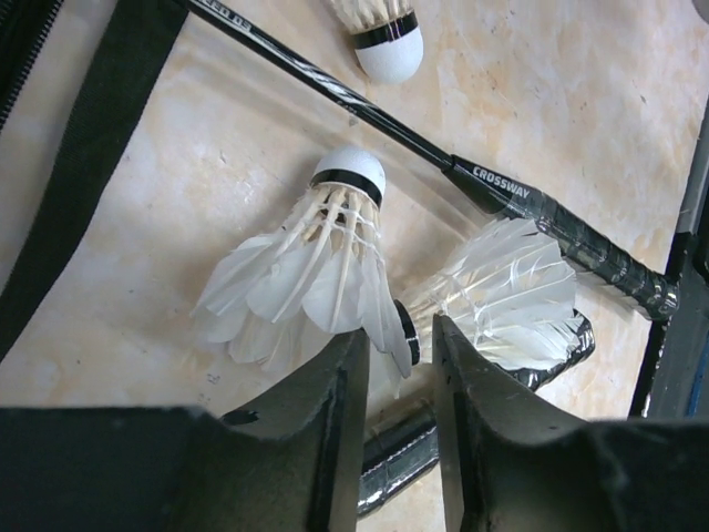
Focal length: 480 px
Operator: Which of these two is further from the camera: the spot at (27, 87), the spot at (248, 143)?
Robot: the spot at (248, 143)
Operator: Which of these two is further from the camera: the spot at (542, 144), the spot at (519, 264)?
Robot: the spot at (542, 144)
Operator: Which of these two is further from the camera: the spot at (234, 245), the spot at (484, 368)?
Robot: the spot at (234, 245)
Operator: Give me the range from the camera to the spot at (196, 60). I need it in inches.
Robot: 6.4 inches
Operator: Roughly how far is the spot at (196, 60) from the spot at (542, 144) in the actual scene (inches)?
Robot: 7.2 inches
